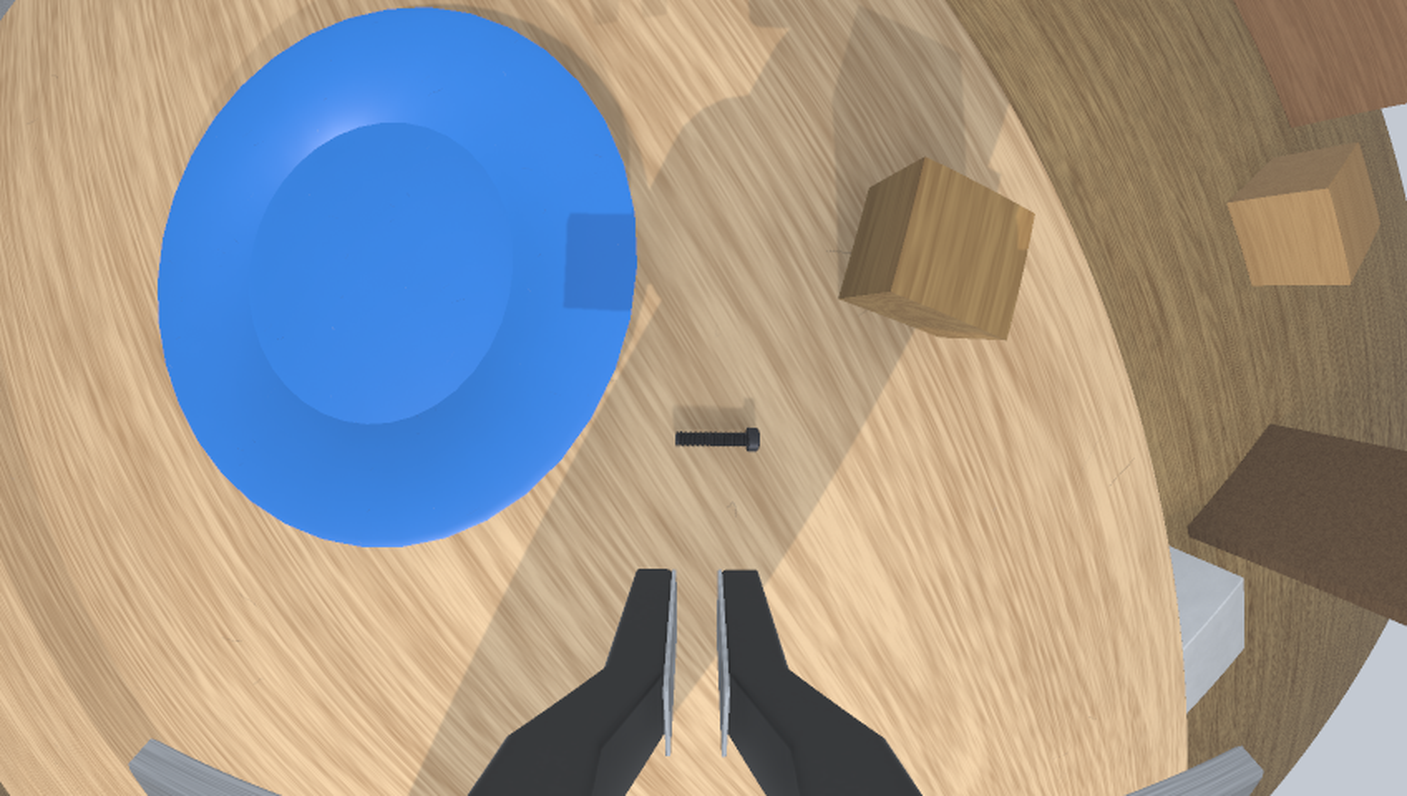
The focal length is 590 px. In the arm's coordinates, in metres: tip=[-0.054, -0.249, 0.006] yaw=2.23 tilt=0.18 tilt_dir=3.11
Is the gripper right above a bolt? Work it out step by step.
Bolt: at (720, 438)
Where the gripper would land: (664, 476)
Offset right in the image ≈ 0.018 m
Offset up in the image ≈ 0.013 m
Image right, in the arm's axes = (cos(yaw), sin(yaw)) = (cos(2.23), sin(2.23)) = (-0.612, 0.790)
Image up, in the arm's axes = (-sin(yaw), cos(yaw)) = (-0.790, -0.612)
Move = offset right × image right + offset up × image up = 0.018 × (-0.612, 0.790) + 0.013 × (-0.790, -0.612) = (-0.021, 0.006) m
New position = tip + move = (-0.054, -0.249) + (-0.021, 0.006) = (-0.075, -0.243) m
Distance to move = √((-0.021)² + 0.006²) = 0.022 m
Lined up (within 0.02 m)? 0.022 ≥ 0.02, so no
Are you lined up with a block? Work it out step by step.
Block: at (939, 254)
Where the gripper would land: (664, 476)
Offset right in the image ≈ 0.073 m
Offset up in the image ≈ 0.070 m
Image right, in the arm's axes = (cos(yaw), sin(yaw)) = (cos(2.23), sin(2.23)) = (-0.612, 0.790)
Image up, in the arm's axes = (-sin(yaw), cos(yaw)) = (-0.790, -0.612)
Move = offset right × image right + offset up × image up = 0.073 × (-0.612, 0.790) + 0.070 × (-0.790, -0.612) = (-0.100, 0.015) m
New position = tip + move = (-0.054, -0.249) + (-0.100, 0.015) = (-0.154, -0.234) m
Distance to move = √((-0.100)² + 0.015²) = 0.101 m
Lined up (within 0.02 m)? 0.101 ≥ 0.02, so no
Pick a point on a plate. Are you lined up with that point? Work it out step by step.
Plate: at (397, 276)
Where the gripper would land: (664, 476)
Offset right in the image ≈ -0.087 m
Offset up in the image ≈ 0.065 m
Image right, in the arm's axes = (cos(yaw), sin(yaw)) = (cos(2.23), sin(2.23)) = (-0.612, 0.790)
Image up, in the arm's axes = (-sin(yaw), cos(yaw)) = (-0.790, -0.612)
Move = offset right × image right + offset up × image up = -0.087 × (-0.612, 0.790) + 0.065 × (-0.790, -0.612) = (0.002, -0.109) m
New position = tip + move = (-0.054, -0.249) + (0.002, -0.109) = (-0.052, -0.358) m
Distance to move = √(0.002² + (-0.109)²) = 0.109 m
Lined up (within 0.02 m)? 0.109 ≥ 0.02, so no
